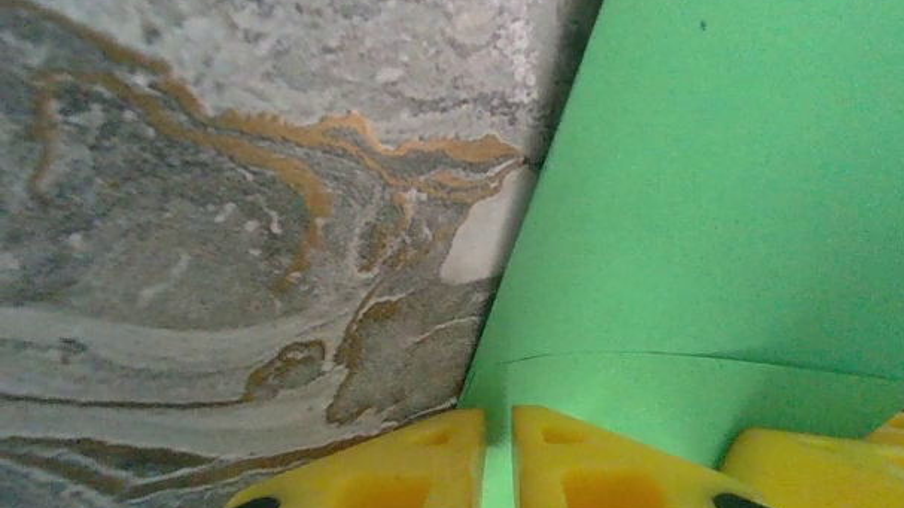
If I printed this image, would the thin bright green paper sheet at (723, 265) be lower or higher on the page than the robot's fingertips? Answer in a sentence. The thin bright green paper sheet at (723, 265) is higher in the image.
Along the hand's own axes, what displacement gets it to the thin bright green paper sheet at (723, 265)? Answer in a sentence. Travel 4.4 centimetres right, 1.6 centimetres up and 2.8 centimetres forward.
